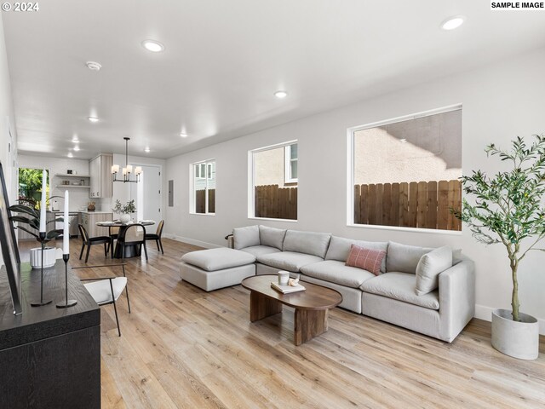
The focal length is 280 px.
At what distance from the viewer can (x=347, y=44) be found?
2543 millimetres

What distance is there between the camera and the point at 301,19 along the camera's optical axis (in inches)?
86.0

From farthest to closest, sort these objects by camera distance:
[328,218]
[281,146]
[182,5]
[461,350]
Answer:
[281,146], [328,218], [461,350], [182,5]

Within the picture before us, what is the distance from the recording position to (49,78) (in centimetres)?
323

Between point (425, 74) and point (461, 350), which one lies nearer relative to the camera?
point (461, 350)

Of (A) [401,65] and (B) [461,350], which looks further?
(A) [401,65]

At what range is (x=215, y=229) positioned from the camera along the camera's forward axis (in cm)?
688

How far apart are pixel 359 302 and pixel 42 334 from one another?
2864 mm

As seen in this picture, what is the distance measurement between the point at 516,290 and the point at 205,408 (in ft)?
8.59

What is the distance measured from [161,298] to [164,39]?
2916mm

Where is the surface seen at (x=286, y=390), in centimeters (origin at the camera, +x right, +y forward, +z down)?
(9, 190, 125)

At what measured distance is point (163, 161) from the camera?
8.95m

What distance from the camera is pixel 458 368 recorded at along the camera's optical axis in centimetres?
215

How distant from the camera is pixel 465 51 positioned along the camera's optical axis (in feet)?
8.70

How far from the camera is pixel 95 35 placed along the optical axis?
2395mm

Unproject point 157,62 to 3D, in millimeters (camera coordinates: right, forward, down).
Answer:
(-1168, 2859, -1436)

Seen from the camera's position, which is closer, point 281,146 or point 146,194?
point 281,146

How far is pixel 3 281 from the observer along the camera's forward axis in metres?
1.45

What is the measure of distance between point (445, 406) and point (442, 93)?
307cm

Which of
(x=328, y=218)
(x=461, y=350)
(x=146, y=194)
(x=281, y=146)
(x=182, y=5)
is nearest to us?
(x=182, y=5)

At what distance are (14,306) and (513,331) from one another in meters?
3.25

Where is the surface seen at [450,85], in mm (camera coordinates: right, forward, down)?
(2010, 3182, -1338)

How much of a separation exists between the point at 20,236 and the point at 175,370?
974 cm
